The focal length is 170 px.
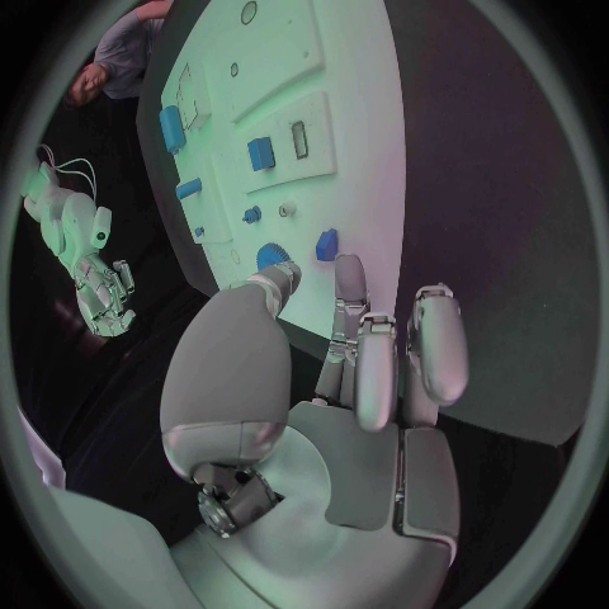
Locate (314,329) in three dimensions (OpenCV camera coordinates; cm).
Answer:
(1.0, 2.8, 23.8)

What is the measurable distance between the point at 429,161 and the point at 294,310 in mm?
205

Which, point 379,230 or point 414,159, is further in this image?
point 379,230

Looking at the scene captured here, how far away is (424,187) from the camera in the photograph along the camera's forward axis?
89 millimetres

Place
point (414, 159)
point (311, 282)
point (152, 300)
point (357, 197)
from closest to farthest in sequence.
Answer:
point (414, 159), point (357, 197), point (311, 282), point (152, 300)

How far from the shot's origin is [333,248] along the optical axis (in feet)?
0.468

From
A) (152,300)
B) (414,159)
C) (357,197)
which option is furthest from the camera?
(152,300)

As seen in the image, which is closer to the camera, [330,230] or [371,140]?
[371,140]

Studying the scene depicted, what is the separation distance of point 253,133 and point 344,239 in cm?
12.0

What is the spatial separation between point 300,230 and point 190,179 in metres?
0.211

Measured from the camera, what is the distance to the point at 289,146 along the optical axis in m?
0.118

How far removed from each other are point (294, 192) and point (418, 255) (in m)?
0.116

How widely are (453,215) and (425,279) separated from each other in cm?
4.9

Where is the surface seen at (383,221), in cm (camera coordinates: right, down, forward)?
(5.9, -5.1, 11.7)

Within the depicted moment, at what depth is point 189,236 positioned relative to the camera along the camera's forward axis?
0.366m

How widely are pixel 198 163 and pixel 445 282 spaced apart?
0.336 m

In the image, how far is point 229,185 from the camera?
0.190m

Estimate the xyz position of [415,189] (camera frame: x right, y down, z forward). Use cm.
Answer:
(7.4, -6.3, 9.3)

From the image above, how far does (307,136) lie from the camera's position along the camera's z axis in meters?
0.107

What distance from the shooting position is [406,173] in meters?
0.091

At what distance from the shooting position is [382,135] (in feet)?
0.281

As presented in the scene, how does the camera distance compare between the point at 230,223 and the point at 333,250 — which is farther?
the point at 230,223

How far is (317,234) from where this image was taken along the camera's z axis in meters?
0.158
